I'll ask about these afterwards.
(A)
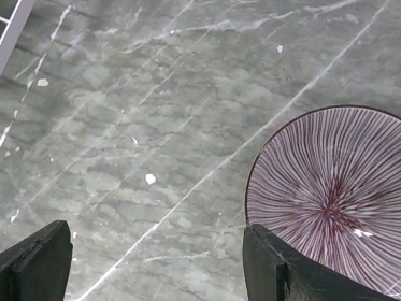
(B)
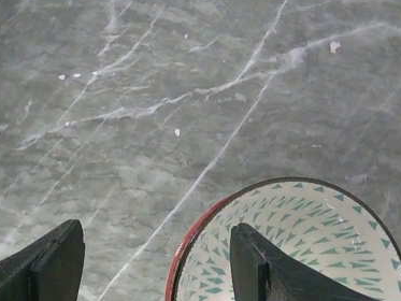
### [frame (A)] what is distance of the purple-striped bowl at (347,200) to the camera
27.9cm

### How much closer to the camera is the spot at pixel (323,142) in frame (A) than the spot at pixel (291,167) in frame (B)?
4.3cm

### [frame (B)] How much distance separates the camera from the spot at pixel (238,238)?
13.0cm

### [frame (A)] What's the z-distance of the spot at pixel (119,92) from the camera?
31.4cm

